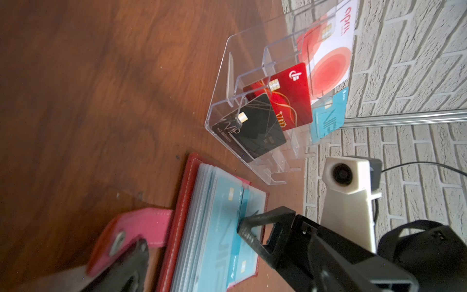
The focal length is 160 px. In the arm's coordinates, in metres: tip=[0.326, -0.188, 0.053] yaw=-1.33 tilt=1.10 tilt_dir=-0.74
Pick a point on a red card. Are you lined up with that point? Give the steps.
Red card: pixel (291, 99)
Going straight down, the gripper lands at: (184, 233)
Gap right in the image ≈ 0.085 m
Gap up in the image ≈ 0.103 m
Image right, in the arm's axes = (cos(yaw), sin(yaw)) = (cos(-1.33), sin(-1.33)) = (0.238, -0.971)
Image up, in the arm's axes = (-sin(yaw), cos(yaw)) = (0.971, 0.238)
Move = gap right × image right + gap up × image up = 0.085 × (0.238, -0.971) + 0.103 × (0.971, 0.238) = (0.120, -0.058) m
New position = tip + move = (0.326, -0.188) + (0.120, -0.058) = (0.446, -0.246) m
Length of the move = √(0.120² + (-0.058)²) = 0.133 m
Lined up (within 0.02 m)? 0.133 ≥ 0.02, so no
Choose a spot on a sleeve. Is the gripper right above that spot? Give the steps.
Sleeve: pixel (214, 228)
Going straight down, the gripper lands at: (184, 233)
Gap right in the image ≈ 0.025 m
Gap up in the image ≈ -0.003 m
Image right, in the arm's axes = (cos(yaw), sin(yaw)) = (cos(-1.33), sin(-1.33)) = (0.238, -0.971)
Image up, in the arm's axes = (-sin(yaw), cos(yaw)) = (0.971, 0.238)
Move = gap right × image right + gap up × image up = 0.025 × (0.238, -0.971) + (-0.003) × (0.971, 0.238) = (0.003, -0.025) m
New position = tip + move = (0.326, -0.188) + (0.003, -0.025) = (0.329, -0.213) m
Length of the move = √(0.003² + (-0.025)²) = 0.025 m
Lined up (within 0.02 m)? 0.025 ≥ 0.02, so no
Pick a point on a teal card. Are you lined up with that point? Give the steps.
Teal card: pixel (328, 118)
Going straight down, the gripper lands at: (184, 233)
Gap right in the image ≈ 0.202 m
Gap up in the image ≈ 0.105 m
Image right, in the arm's axes = (cos(yaw), sin(yaw)) = (cos(-1.33), sin(-1.33)) = (0.238, -0.971)
Image up, in the arm's axes = (-sin(yaw), cos(yaw)) = (0.971, 0.238)
Move = gap right × image right + gap up × image up = 0.202 × (0.238, -0.971) + 0.105 × (0.971, 0.238) = (0.150, -0.171) m
New position = tip + move = (0.326, -0.188) + (0.150, -0.171) = (0.476, -0.359) m
Length of the move = √(0.150² + (-0.171)²) = 0.227 m
Lined up (within 0.02 m)? 0.227 ≥ 0.02, so no
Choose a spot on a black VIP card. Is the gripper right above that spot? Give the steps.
Black VIP card: pixel (254, 129)
Going straight down, the gripper lands at: (184, 233)
Gap right in the image ≈ 0.069 m
Gap up in the image ≈ 0.075 m
Image right, in the arm's axes = (cos(yaw), sin(yaw)) = (cos(-1.33), sin(-1.33)) = (0.238, -0.971)
Image up, in the arm's axes = (-sin(yaw), cos(yaw)) = (0.971, 0.238)
Move = gap right × image right + gap up × image up = 0.069 × (0.238, -0.971) + 0.075 × (0.971, 0.238) = (0.089, -0.049) m
New position = tip + move = (0.326, -0.188) + (0.089, -0.049) = (0.415, -0.237) m
Length of the move = √(0.089² + (-0.049)²) = 0.102 m
Lined up (within 0.02 m)? 0.102 ≥ 0.02, so no
